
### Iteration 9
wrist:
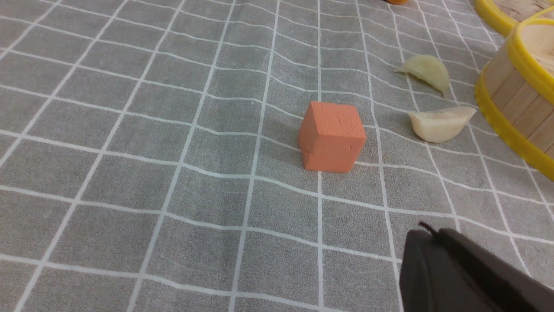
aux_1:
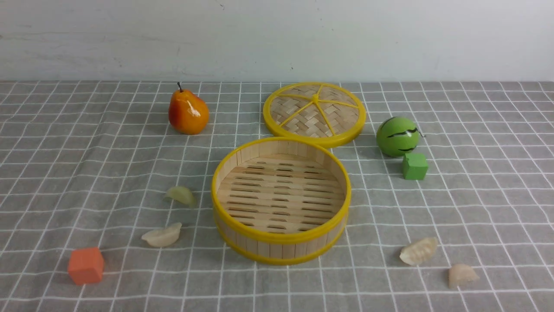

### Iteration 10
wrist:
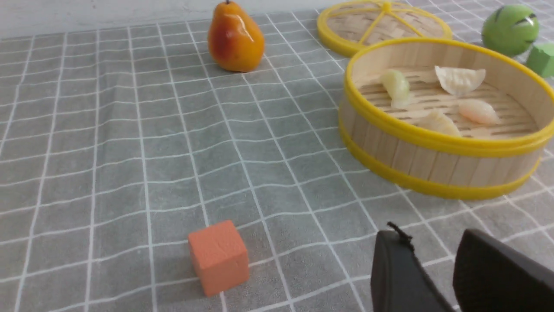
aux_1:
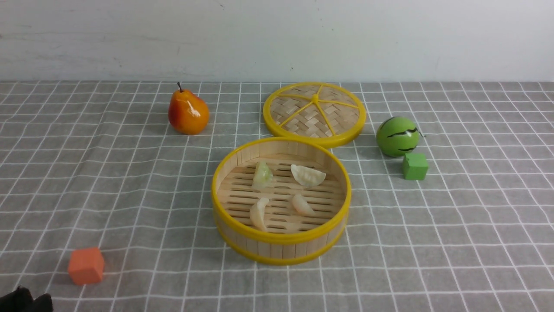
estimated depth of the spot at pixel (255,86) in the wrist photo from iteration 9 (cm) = 32.2
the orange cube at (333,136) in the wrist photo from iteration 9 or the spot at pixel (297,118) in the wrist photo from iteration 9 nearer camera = orange cube at (333,136) in the wrist photo from iteration 9
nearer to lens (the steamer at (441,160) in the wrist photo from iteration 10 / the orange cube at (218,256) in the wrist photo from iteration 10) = orange cube
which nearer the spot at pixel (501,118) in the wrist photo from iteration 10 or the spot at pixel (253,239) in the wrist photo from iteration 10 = spot at pixel (253,239) in the wrist photo from iteration 10
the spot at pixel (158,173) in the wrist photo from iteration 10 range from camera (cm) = 39.2
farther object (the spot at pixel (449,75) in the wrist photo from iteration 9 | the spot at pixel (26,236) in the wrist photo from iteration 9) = spot at pixel (449,75) in the wrist photo from iteration 9
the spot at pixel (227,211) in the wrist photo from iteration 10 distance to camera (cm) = 35.6
